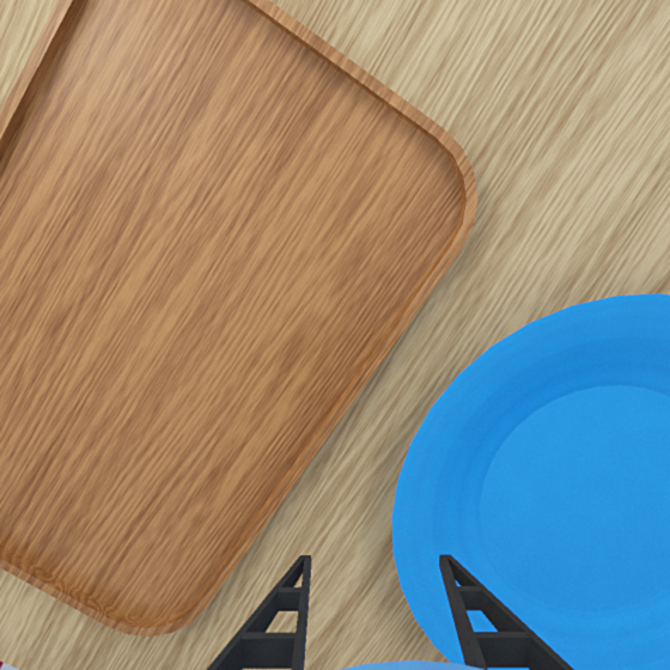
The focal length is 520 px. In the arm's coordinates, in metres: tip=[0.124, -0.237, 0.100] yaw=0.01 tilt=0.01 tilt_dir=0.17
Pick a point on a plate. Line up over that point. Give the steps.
Plate: pixel (552, 487)
Where the gripper would land: (359, 438)
Gap right in the image ≈ 0.094 m
Gap up in the image ≈ -0.025 m
Image right, in the arm's axes = (cos(yaw), sin(yaw)) = (cos(0.01), sin(0.01)) = (1.000, 0.010)
Image up, in the arm's axes = (-sin(yaw), cos(yaw)) = (-0.010, 1.000)
Move = gap right * image right + gap up * image up = 0.094 * (1.000, 0.010) + (-0.025) * (-0.010, 1.000) = (0.094, -0.024) m
New position = tip + move = (0.124, -0.237) + (0.094, -0.024) = (0.218, -0.261) m
Length of the move = sqrt(0.094^2 + (-0.024)^2) = 0.097 m
Lined up before the move (within 0.02 m)? 0.097 >= 0.02, so no
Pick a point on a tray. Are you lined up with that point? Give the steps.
Tray: pixel (194, 286)
Where the gripper would land: (359, 438)
Gap right in the image ≈ -0.075 m
Gap up in the image ≈ 0.076 m
Image right, in the arm's axes = (cos(yaw), sin(yaw)) = (cos(0.01), sin(0.01)) = (1.000, 0.010)
Image up, in the arm's axes = (-sin(yaw), cos(yaw)) = (-0.010, 1.000)
Move = gap right * image right + gap up * image up = -0.075 * (1.000, 0.010) + 0.076 * (-0.010, 1.000) = (-0.076, 0.075) m
New position = tip + move = (0.124, -0.237) + (-0.076, 0.075) = (0.048, -0.162) m
Length of the move = sqrt((-0.076)^2 + 0.075^2) = 0.107 m
Lined up (within 0.02 m)? 0.107 >= 0.02, so no
